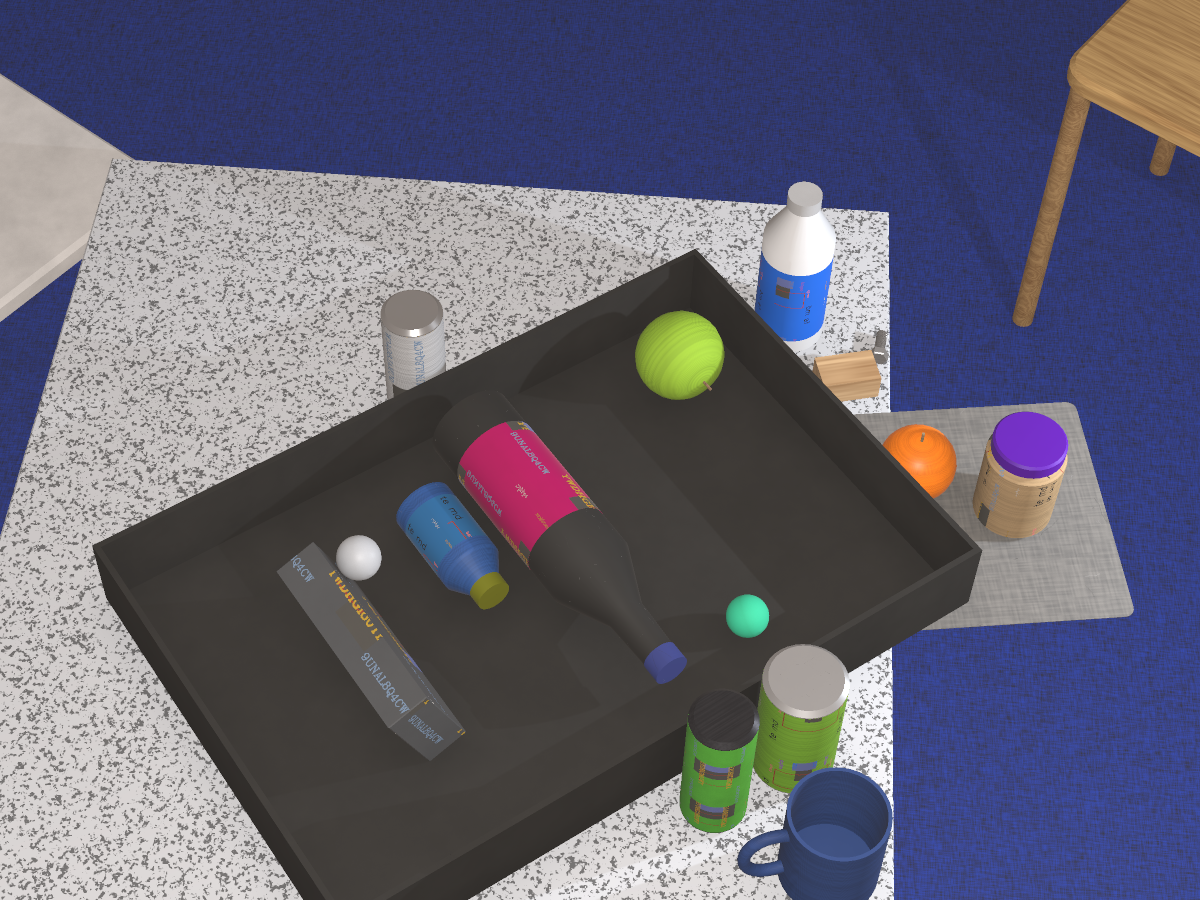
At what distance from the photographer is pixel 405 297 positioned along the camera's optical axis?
6.208ft

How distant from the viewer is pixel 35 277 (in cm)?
248.0

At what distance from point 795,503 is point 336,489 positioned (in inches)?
15.64

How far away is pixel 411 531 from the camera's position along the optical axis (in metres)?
1.860

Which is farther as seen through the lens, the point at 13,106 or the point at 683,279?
the point at 13,106

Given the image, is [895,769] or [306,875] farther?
[895,769]

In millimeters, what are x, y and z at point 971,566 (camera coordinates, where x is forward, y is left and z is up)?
(1825, -304, -95)

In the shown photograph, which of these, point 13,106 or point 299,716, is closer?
point 299,716

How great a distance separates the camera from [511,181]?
322.8cm

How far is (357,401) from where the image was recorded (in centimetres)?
199.4

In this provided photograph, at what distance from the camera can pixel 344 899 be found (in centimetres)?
168.9

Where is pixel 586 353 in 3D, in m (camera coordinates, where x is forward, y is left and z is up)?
(2.018, 0.012, 0.087)

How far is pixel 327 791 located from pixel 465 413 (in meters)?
0.345

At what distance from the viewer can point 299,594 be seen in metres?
1.760

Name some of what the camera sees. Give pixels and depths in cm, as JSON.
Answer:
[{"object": "ball", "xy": [747, 616], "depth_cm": 181.8}]

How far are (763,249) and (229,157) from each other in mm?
1468

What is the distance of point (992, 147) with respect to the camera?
329.4 centimetres

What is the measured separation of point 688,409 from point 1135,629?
101.0cm
